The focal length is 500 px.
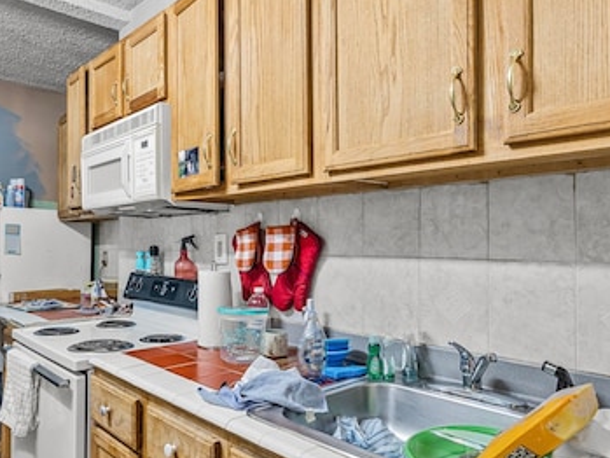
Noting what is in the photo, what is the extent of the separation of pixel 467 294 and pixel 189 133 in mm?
1120

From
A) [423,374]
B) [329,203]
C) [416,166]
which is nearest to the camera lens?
[416,166]

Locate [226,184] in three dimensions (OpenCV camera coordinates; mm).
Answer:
(-279, -154, 1737)

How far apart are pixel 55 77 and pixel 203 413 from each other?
3.53 metres

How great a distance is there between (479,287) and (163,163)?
4.06 feet

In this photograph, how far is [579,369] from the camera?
1189mm

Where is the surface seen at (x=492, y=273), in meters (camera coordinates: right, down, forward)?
(0.49, 0.12, 1.34)

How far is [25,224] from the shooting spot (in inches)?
131

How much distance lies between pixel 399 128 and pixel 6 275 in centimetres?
304

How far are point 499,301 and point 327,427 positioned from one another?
0.55 m

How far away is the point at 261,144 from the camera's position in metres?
1.57

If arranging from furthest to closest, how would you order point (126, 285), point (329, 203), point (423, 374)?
point (126, 285) > point (329, 203) > point (423, 374)

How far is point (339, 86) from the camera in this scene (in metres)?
1.35

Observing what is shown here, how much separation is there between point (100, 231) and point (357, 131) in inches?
117

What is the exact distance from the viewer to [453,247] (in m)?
1.42

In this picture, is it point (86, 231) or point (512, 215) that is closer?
point (512, 215)

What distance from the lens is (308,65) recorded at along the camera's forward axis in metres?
1.44

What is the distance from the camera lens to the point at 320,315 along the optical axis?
175 centimetres

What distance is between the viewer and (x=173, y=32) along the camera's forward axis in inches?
75.8

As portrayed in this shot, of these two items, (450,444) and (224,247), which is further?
(224,247)

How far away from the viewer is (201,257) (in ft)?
7.43

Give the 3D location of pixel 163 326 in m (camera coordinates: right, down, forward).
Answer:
(-0.67, 0.46, 2.28)

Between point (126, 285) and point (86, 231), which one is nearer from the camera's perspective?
point (126, 285)
